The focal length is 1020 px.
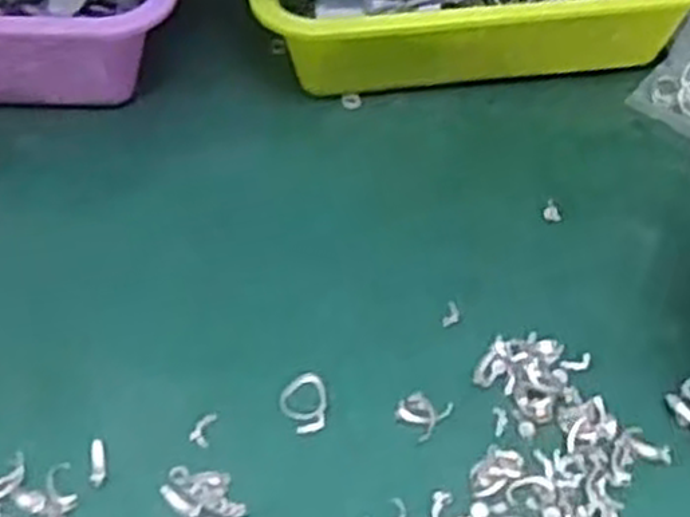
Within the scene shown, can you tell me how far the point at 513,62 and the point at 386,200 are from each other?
0.129 m

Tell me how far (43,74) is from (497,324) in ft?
0.911

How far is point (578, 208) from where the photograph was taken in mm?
536

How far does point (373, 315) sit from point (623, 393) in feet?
0.385

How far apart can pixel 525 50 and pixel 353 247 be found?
0.173m

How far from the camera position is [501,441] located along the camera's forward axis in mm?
442

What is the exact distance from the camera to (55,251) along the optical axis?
0.511 metres

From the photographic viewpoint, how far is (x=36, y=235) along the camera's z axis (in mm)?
519

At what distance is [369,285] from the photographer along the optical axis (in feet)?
1.623

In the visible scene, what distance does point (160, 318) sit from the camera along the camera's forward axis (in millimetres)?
482

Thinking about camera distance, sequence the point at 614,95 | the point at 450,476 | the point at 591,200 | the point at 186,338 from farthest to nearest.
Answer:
the point at 614,95
the point at 591,200
the point at 186,338
the point at 450,476

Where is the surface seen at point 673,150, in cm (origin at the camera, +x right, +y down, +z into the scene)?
(18.2, -6.0, 56.4)

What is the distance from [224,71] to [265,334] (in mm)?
186

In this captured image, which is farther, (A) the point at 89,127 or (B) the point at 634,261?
(A) the point at 89,127

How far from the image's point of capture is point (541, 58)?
1.944 feet

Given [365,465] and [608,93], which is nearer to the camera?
[365,465]

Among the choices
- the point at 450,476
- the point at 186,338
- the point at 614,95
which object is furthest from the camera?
the point at 614,95

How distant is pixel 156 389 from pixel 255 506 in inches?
2.87

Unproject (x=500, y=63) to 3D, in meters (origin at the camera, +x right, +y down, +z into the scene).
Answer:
(0.091, -0.114, 0.591)

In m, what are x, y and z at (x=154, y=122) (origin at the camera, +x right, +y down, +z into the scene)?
(-0.107, -0.077, 0.568)

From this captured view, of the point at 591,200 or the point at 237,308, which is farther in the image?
the point at 591,200

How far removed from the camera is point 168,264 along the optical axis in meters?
0.504

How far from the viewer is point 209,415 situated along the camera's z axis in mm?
447
